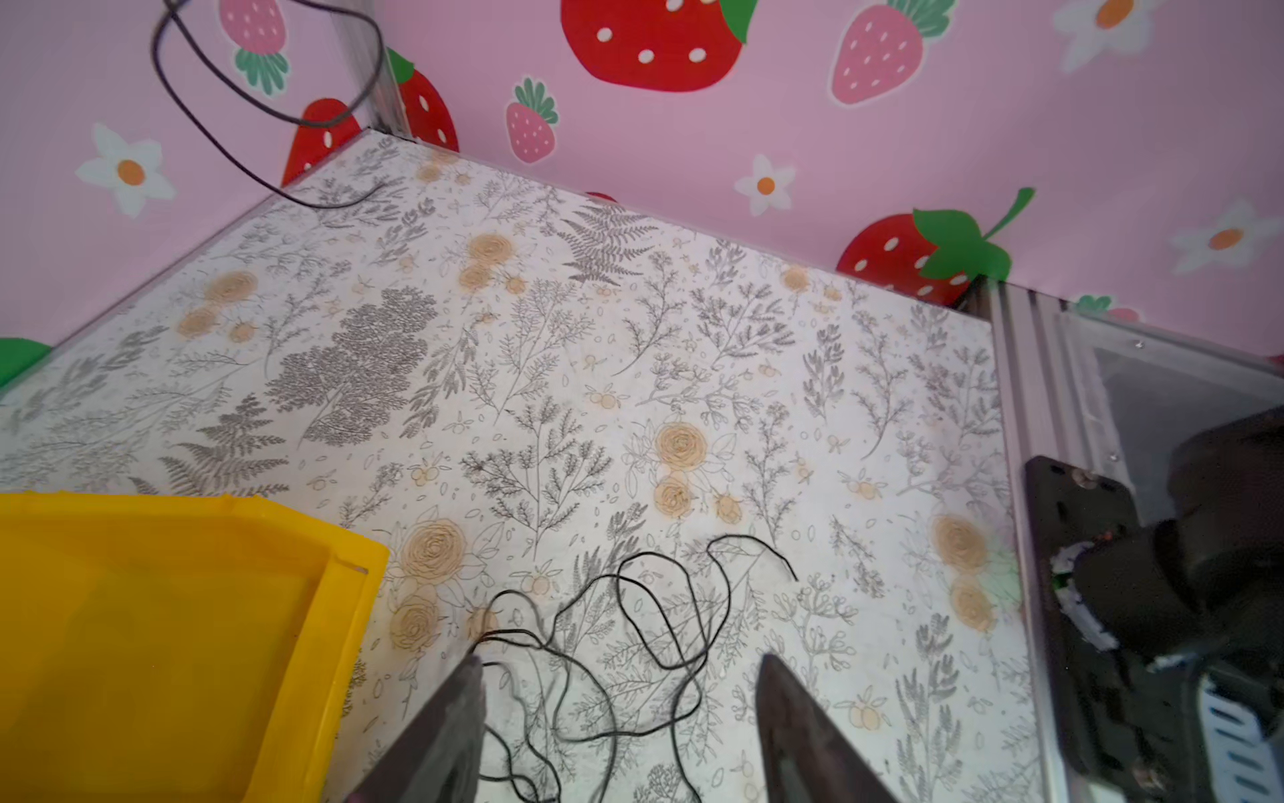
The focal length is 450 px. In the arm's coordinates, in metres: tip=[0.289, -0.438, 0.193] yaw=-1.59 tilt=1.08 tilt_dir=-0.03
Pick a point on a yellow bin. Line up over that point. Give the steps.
Yellow bin: at (184, 614)
Going straight down, the gripper lands at: (610, 731)
Error right in the image ≈ -0.243 m
Error up in the image ≈ 0.053 m
Image right, in the arm's axes = (cos(yaw), sin(yaw)) = (cos(-1.59), sin(-1.59)) = (-0.019, -1.000)
Image up, in the arm's axes = (-sin(yaw), cos(yaw)) = (1.000, -0.019)
Move = error right × image right + error up × image up = -0.243 × (-0.019, -1.000) + 0.053 × (1.000, -0.019) = (0.058, 0.242) m
Target = tip + move = (0.289, -0.438) + (0.058, 0.242) = (0.347, -0.196) m
Distance to move = √(0.058² + 0.242²) = 0.249 m
Lined up to begin with (within 0.02 m)? 0.249 ≥ 0.02, so no
